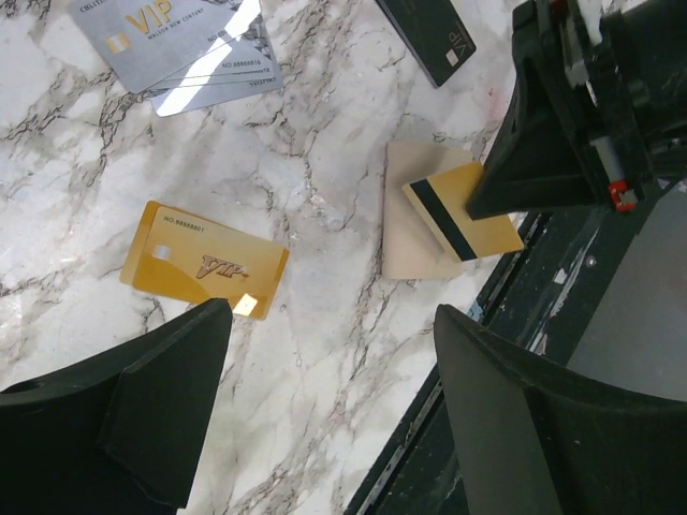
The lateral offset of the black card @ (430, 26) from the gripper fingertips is 7 centimeters to the right.
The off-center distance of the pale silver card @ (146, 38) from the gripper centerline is 11 centimeters to the left.
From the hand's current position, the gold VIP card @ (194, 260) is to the left.
